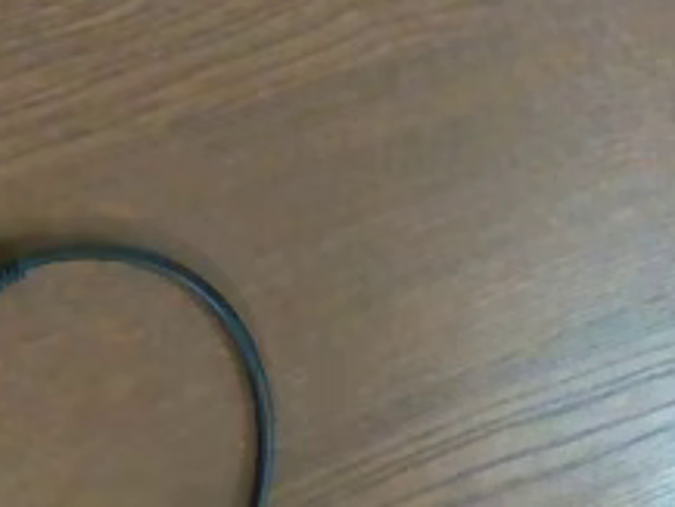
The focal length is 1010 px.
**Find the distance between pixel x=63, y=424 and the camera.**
~0.328 m

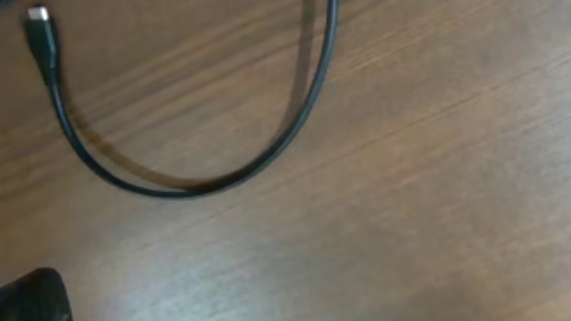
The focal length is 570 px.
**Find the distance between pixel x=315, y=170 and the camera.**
~0.348 m

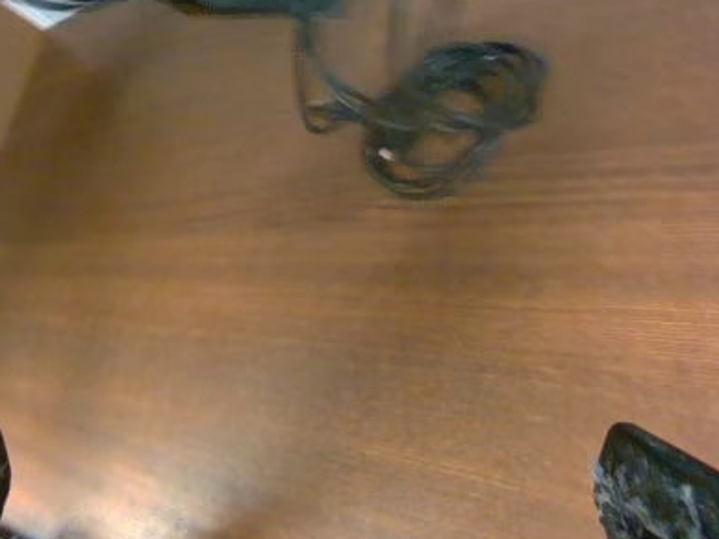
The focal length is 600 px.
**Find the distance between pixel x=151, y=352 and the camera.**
~0.562 m

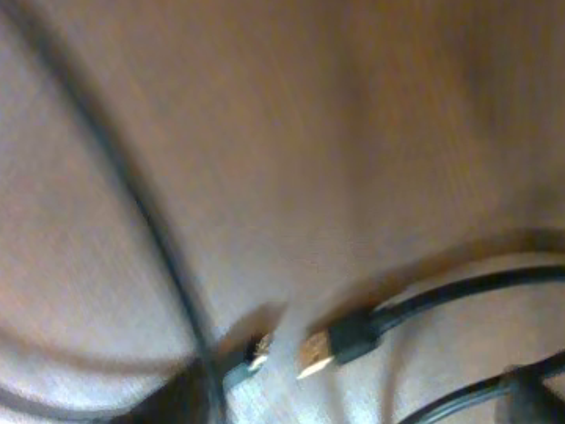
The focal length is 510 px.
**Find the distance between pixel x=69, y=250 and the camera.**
~0.194 m

